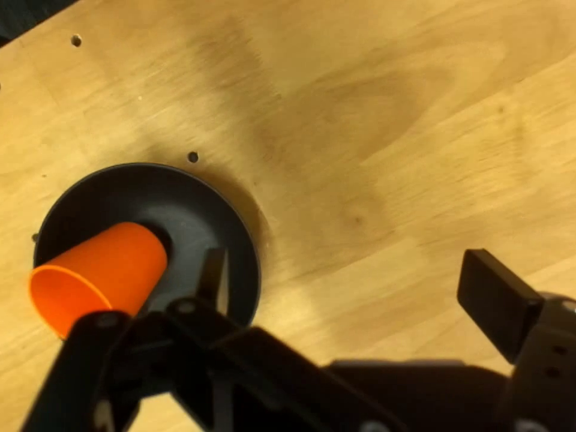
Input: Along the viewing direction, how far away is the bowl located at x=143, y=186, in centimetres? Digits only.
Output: 35.0
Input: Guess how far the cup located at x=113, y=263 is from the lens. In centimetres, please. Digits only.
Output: 30.2
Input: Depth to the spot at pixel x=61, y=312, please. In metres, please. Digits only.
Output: 0.309
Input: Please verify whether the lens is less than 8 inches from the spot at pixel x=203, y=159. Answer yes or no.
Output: no
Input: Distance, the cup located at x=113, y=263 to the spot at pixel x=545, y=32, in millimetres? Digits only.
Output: 371
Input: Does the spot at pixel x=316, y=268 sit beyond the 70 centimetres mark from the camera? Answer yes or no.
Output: no
